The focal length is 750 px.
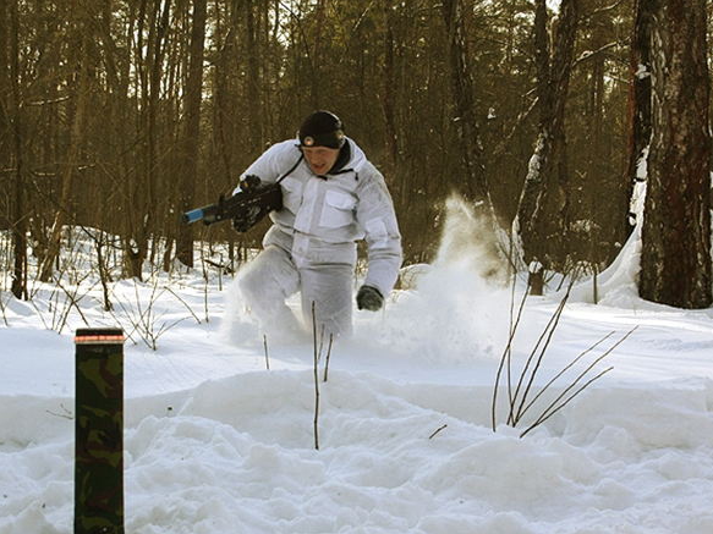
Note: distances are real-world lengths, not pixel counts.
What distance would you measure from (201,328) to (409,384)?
225cm

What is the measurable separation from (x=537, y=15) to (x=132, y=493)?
1031 centimetres

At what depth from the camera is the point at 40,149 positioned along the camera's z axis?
1326 centimetres

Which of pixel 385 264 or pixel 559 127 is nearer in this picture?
pixel 385 264

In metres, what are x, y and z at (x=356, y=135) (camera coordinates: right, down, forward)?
(-0.01, -3.22, 18.38)

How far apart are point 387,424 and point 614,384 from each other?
1.09 m

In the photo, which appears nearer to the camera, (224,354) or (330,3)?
(224,354)

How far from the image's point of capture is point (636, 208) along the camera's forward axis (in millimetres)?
7632

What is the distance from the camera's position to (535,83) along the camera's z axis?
14849 mm

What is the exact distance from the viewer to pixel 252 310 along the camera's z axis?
4491 mm

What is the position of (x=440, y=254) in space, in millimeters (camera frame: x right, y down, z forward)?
(710, -102, 6354)

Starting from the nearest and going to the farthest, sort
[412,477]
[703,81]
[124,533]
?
[124,533]
[412,477]
[703,81]

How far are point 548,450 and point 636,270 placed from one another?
5.13 m

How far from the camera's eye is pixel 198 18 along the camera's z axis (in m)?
11.8

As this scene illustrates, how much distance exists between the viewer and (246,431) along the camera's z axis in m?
2.69

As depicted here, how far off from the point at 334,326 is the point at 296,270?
454 mm

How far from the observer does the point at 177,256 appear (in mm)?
12285

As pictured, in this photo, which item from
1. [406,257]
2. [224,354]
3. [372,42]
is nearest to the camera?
[224,354]

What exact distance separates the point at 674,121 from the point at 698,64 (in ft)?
1.68

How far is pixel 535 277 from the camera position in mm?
9245

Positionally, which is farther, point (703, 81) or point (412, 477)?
point (703, 81)

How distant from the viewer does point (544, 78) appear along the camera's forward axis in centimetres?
1024

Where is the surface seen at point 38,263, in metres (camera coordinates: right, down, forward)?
(-3.85, -0.04, 8.97)
